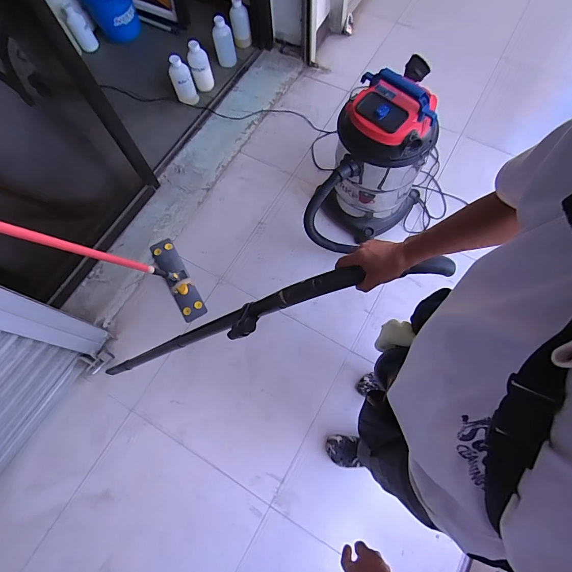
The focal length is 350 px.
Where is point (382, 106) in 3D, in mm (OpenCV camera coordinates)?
(285, -534, 1039)

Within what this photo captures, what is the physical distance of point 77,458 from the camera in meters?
1.284

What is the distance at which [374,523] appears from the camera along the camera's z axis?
45.81 inches

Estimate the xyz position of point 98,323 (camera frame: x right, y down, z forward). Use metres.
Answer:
(-0.769, 0.155, 1.433)

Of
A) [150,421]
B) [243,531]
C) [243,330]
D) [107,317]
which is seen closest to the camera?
[243,330]

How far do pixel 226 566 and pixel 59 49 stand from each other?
1.707 meters

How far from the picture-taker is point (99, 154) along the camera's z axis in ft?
4.777

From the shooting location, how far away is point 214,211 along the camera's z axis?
161.7 centimetres

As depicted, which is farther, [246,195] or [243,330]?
[246,195]

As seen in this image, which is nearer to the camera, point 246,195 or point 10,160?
point 246,195

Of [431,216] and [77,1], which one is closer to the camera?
[431,216]

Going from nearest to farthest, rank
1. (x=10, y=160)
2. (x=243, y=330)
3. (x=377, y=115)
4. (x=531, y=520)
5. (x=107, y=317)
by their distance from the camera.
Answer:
(x=531, y=520) < (x=243, y=330) < (x=377, y=115) < (x=107, y=317) < (x=10, y=160)

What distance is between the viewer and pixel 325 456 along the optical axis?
1242 millimetres

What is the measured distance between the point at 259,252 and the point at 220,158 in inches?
21.07

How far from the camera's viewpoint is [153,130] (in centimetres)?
161.2

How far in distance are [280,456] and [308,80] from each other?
1.755 m

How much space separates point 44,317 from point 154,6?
66.67 inches

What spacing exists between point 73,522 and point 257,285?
1.060 meters

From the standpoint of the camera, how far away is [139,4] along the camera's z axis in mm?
1797

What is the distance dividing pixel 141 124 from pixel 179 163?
21.9 centimetres

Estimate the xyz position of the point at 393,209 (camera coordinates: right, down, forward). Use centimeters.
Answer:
(44.2, -31.4, 144.2)

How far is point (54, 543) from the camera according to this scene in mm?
1189

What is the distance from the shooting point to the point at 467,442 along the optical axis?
0.919 ft
